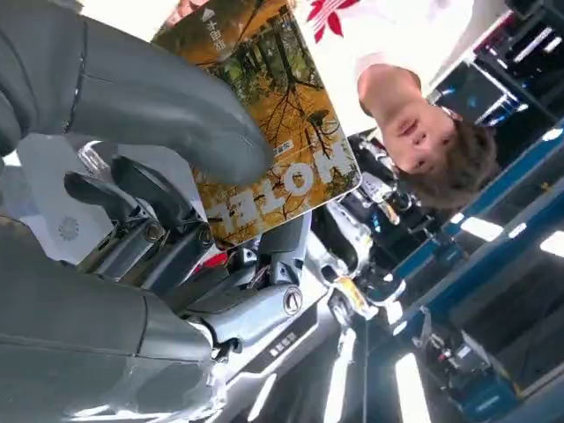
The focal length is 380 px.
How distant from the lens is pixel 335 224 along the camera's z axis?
196.2cm

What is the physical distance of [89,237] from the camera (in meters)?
1.37

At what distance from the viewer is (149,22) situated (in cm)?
58.0

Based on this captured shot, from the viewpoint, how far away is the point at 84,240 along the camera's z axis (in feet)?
4.52

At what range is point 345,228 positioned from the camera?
6.427 feet

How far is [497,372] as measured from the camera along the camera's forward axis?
2024 millimetres

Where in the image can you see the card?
(281, 132)

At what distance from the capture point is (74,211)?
1.39 metres
